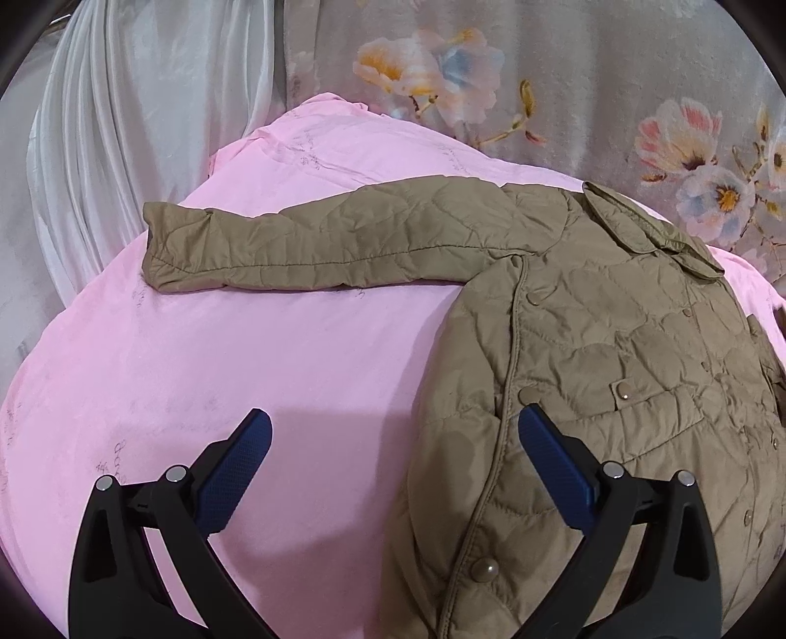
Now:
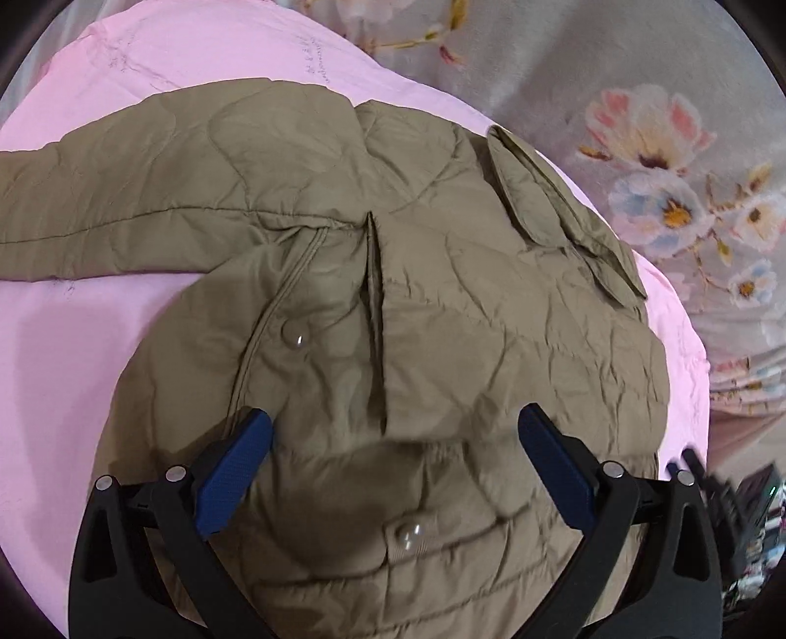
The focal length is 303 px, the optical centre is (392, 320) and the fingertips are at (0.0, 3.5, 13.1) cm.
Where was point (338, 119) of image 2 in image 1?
[499, 197]
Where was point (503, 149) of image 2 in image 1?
[595, 196]
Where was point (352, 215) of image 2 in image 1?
[535, 248]
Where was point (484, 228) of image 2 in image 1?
[602, 250]
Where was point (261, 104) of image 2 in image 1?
[458, 191]
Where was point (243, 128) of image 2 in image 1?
[458, 204]
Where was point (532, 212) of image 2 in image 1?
[626, 232]
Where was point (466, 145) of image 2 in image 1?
[573, 201]
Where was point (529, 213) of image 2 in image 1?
[625, 233]
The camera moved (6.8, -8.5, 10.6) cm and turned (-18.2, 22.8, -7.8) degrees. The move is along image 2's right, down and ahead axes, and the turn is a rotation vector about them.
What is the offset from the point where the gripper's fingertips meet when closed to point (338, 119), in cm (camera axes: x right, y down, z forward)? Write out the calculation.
In image 1: (499, 197)
Lens distortion: too large to triangulate
Depth ≈ 18.2 cm
Right of the camera ≈ -3.9 cm
Down from the camera ≈ -14.6 cm
From the fingertips = (right, down, depth) − fingertips = (-3.9, -14.6, 18.2) − (0.0, 3.5, 13.1) = (-3.9, -18.1, 5.1) cm
Between the fingers? no
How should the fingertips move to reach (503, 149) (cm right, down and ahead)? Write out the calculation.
In image 1: (595, 196)
Lens distortion: too large to triangulate
Depth ≈ 23.9 cm
Right of the camera ≈ 10.4 cm
Down from the camera ≈ -16.2 cm
From the fingertips = (right, down, depth) − fingertips = (10.4, -16.2, 23.9) − (0.0, 3.5, 13.1) = (10.4, -19.7, 10.8) cm
Between the fingers? no
